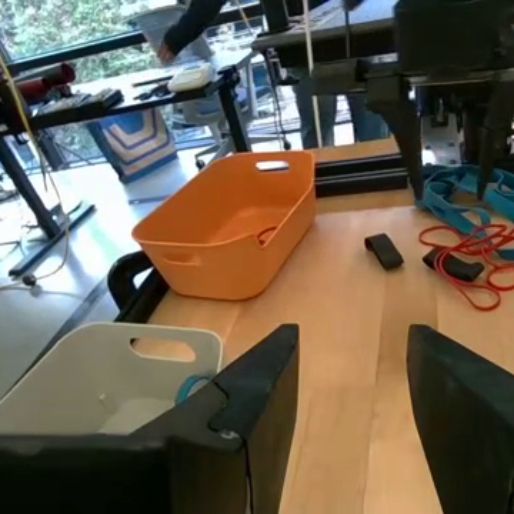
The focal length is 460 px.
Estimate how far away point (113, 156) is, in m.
3.286
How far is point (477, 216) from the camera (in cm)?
48.7
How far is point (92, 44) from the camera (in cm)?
325.8
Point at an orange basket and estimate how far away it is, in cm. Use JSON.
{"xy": [243, 219], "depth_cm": 60.0}
